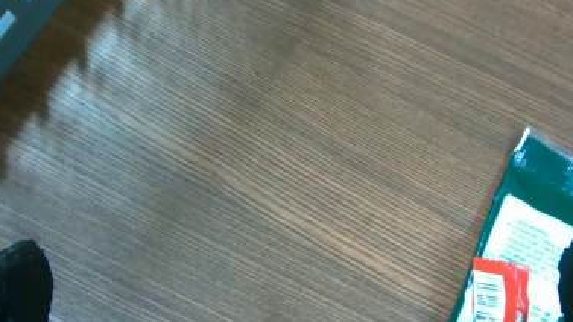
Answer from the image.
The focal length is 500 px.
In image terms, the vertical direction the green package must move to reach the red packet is down.
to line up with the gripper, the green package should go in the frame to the left.
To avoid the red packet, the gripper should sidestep left.
